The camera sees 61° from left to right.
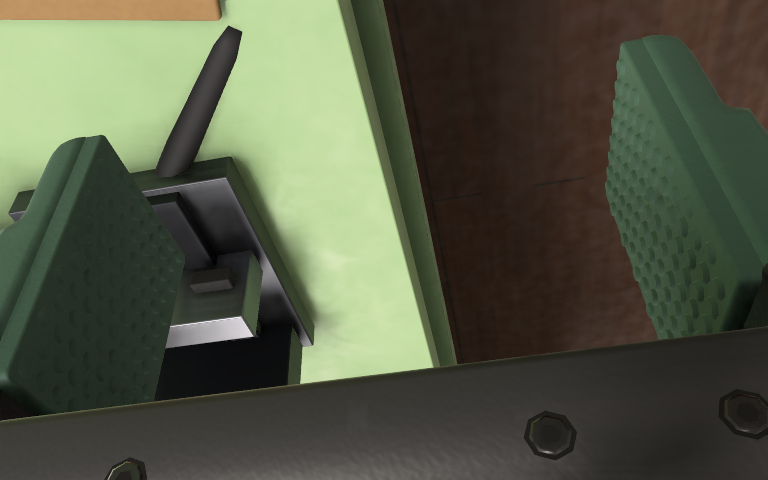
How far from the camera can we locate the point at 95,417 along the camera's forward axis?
72 mm

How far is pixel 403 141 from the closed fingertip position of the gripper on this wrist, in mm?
444

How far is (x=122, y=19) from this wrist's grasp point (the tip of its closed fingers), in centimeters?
33.6

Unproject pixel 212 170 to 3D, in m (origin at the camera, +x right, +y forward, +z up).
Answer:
(-0.129, 0.487, 0.052)

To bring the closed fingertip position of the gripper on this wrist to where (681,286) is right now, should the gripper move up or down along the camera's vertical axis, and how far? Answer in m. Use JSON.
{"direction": "down", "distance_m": 0.022}

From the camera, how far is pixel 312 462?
64mm

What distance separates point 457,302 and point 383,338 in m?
1.35

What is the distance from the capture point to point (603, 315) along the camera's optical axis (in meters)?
2.10

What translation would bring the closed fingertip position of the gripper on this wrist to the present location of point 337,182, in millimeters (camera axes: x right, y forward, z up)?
(-35, 390, 31)

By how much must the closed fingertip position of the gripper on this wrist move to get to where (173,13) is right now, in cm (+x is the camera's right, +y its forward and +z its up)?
(-12.7, 26.8, 12.4)

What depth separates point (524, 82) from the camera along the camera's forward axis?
4.626 feet

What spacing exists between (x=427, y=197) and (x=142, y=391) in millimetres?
1559

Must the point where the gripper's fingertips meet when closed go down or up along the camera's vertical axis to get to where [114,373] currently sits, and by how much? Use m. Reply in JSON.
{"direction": "down", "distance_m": 0.039}

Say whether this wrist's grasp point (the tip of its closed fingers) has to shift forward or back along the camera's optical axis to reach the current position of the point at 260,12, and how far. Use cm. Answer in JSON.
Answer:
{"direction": "forward", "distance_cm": 27.8}

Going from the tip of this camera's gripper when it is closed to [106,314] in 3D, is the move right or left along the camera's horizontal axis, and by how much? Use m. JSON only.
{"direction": "left", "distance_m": 0.046}

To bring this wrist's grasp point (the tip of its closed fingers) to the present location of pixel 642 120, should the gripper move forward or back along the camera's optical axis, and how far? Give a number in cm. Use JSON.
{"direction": "back", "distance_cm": 2.7}

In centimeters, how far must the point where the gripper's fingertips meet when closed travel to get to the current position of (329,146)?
36.8

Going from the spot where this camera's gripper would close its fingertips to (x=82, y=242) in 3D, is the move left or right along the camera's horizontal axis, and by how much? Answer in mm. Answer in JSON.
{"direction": "left", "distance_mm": 49}

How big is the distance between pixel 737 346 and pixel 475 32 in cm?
133.3

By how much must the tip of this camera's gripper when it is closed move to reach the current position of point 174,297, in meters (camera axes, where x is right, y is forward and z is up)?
(-0.043, 0.011, -0.028)
